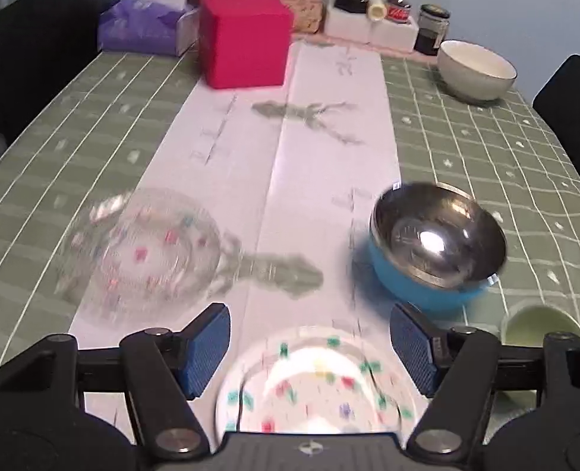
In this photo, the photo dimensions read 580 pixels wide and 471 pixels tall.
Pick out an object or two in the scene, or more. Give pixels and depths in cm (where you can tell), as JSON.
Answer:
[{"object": "painted plate", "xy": [317, 382], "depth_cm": 32.7}, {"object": "glass plate", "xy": [141, 261]}]

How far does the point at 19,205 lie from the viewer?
0.409 metres

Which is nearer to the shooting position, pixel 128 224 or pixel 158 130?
pixel 128 224

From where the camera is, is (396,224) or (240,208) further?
(240,208)

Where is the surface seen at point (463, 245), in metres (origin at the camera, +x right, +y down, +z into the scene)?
(0.161, 0.011, 0.393)

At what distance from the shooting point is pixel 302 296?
1.265 ft

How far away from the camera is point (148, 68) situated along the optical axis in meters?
0.637

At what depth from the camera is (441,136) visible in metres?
0.610

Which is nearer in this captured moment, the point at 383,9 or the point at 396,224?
the point at 396,224

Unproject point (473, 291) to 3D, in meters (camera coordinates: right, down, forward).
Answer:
(0.148, 0.047, 0.336)

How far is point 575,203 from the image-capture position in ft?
1.770

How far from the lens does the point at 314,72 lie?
0.692m

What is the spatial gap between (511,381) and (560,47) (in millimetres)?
1058

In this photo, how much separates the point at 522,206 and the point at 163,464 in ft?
1.864

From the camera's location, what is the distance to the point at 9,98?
1.647 ft

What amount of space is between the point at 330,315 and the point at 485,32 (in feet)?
2.638

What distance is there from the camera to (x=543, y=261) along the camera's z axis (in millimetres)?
456
